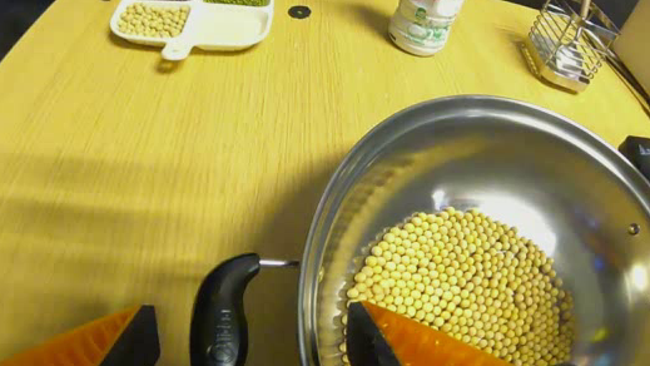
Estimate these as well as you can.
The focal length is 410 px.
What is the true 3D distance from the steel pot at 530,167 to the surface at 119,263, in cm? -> 28 cm
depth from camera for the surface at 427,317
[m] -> 0.22 m
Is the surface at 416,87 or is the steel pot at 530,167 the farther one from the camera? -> The surface at 416,87
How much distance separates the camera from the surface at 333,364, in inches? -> 7 in
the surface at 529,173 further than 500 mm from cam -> No
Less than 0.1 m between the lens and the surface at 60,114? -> No
